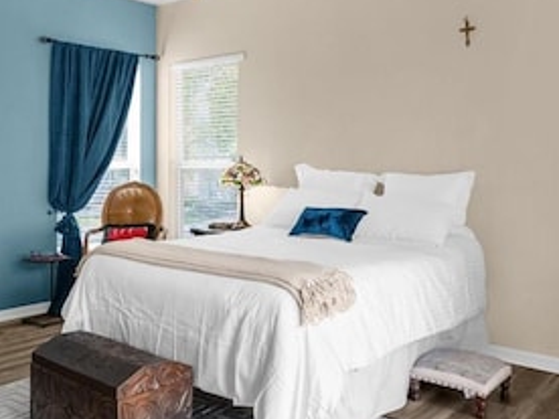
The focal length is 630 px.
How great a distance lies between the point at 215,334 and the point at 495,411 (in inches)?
62.1

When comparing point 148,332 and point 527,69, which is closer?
point 148,332

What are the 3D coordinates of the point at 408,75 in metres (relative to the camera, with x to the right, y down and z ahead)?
(0.91, -0.97, 4.46)

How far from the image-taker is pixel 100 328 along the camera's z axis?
3.35 m

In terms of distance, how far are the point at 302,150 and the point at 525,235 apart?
1.84 meters

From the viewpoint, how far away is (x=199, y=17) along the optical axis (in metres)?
5.71

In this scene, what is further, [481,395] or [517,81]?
[517,81]

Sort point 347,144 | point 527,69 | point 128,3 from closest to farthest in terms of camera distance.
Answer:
point 527,69, point 347,144, point 128,3

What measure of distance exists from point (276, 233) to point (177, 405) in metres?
1.74

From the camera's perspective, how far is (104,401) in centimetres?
258

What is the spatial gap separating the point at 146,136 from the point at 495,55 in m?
3.36

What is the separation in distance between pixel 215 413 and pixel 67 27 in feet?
11.7

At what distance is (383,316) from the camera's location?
3090 mm

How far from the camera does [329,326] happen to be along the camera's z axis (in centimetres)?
279

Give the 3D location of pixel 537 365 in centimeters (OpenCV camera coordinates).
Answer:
(159, 95, 404)

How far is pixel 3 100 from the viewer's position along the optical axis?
15.7 ft

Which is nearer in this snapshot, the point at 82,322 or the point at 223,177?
the point at 82,322

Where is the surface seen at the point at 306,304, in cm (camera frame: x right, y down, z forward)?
(11, 39, 268)

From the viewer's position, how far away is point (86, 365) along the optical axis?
2737 mm

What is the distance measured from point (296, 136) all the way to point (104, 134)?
5.69 ft

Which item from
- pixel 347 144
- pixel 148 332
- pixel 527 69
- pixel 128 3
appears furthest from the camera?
pixel 128 3

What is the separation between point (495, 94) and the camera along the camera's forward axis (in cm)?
408

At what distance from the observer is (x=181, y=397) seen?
9.11ft
